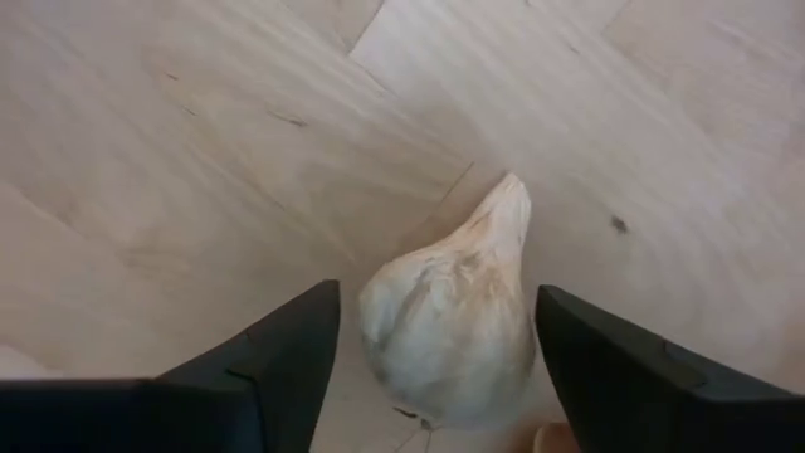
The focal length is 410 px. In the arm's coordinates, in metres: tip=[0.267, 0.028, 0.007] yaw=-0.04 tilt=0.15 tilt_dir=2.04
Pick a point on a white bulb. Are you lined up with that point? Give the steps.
White bulb: at (453, 321)
Where the gripper would land: (443, 297)
Offset right in the image ≈ 0.003 m
Offset up in the image ≈ -0.004 m
Image right, in the arm's axes = (cos(yaw), sin(yaw)) = (cos(-0.04), sin(-0.04)) = (0.999, -0.040)
Image up, in the arm's axes = (-sin(yaw), cos(yaw)) = (0.040, 0.999)
Move = offset right × image right + offset up × image up = 0.003 × (0.999, -0.040) + (-0.004) × (0.040, 0.999) = (0.003, -0.004) m
Goal = tip + move = (0.267, 0.028) + (0.003, -0.004) = (0.270, 0.024) m
Distance to move = √(0.003² + (-0.004)²) = 0.005 m
Lined up (within 0.02 m)? 0.005 < 0.02, so yes
